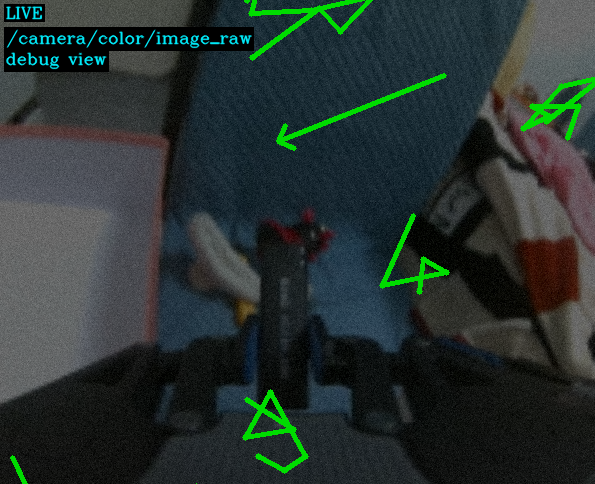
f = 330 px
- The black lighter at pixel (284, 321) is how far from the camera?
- 14 cm
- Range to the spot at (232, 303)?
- 36 cm
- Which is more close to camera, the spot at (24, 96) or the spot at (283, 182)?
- the spot at (283, 182)
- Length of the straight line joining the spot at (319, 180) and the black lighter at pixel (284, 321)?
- 31 cm
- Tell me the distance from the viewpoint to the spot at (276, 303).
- 15 cm
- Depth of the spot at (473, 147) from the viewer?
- 42 cm
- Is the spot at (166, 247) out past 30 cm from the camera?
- yep
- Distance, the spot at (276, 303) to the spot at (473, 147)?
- 42 cm
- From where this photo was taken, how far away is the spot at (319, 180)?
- 43 cm
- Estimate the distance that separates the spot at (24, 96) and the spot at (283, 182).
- 76 cm
